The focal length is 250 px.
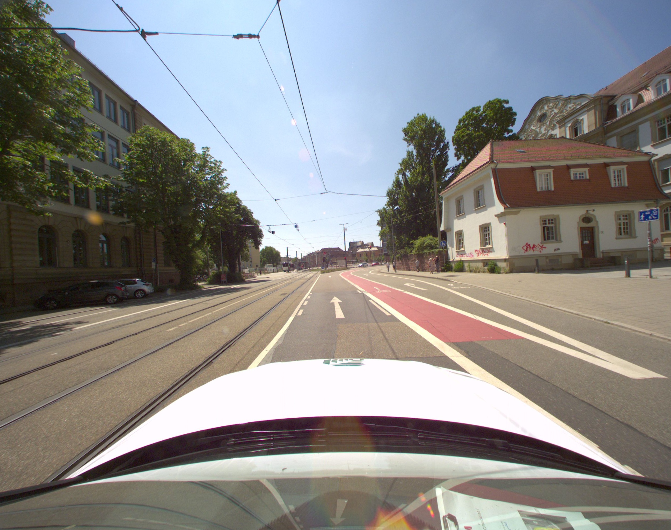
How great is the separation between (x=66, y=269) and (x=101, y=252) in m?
3.84

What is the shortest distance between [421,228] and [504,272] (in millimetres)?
19506

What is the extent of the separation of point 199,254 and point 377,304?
134 feet

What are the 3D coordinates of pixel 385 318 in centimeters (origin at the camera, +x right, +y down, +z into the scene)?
(121, 148, 679)

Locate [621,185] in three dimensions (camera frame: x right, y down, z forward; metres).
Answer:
(20.42, -5.61, 18.24)

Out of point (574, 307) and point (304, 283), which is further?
point (304, 283)

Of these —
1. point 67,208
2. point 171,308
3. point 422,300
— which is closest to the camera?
point 422,300

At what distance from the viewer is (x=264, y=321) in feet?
23.6

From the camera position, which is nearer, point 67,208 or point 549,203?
point 549,203

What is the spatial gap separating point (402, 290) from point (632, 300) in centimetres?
789

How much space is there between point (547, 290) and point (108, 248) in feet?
105

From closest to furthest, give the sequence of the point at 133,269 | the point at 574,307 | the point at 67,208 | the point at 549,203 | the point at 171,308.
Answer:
the point at 574,307 → the point at 171,308 → the point at 549,203 → the point at 67,208 → the point at 133,269

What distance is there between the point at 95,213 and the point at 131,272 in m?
6.15

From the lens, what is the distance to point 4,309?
1388cm

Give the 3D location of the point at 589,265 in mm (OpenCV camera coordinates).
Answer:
(16780, 114, 16879)

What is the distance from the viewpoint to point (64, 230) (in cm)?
1863

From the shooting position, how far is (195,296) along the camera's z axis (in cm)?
1582

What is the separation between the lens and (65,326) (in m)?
8.18

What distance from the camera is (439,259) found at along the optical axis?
25.1 metres

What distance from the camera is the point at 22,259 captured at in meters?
15.8

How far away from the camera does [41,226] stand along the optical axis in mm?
17145

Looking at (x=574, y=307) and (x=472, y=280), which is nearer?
(x=574, y=307)

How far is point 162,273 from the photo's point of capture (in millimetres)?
28560
